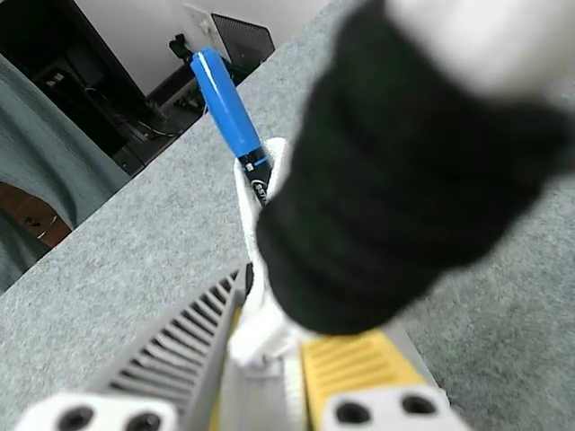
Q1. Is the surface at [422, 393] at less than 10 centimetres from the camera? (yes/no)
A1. yes

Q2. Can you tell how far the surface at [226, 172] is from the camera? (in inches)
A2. around 17.2 inches

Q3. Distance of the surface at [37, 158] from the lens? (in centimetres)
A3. around 81.6 centimetres

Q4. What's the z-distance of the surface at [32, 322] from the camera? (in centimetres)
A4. around 41.2 centimetres

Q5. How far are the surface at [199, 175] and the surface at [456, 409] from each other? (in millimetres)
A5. around 321 millimetres

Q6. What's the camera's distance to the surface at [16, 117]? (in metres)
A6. around 0.774 metres

